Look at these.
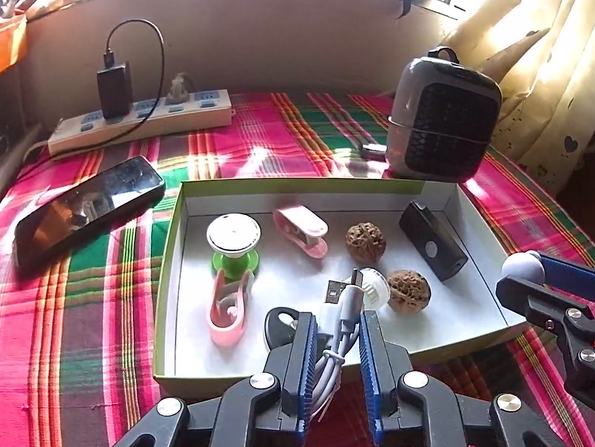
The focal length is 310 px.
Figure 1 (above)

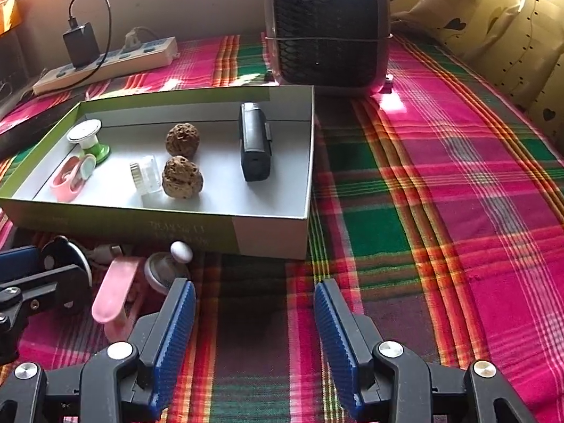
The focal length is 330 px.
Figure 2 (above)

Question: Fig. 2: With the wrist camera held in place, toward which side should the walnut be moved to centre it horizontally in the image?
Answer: right

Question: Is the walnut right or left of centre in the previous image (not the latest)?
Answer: right

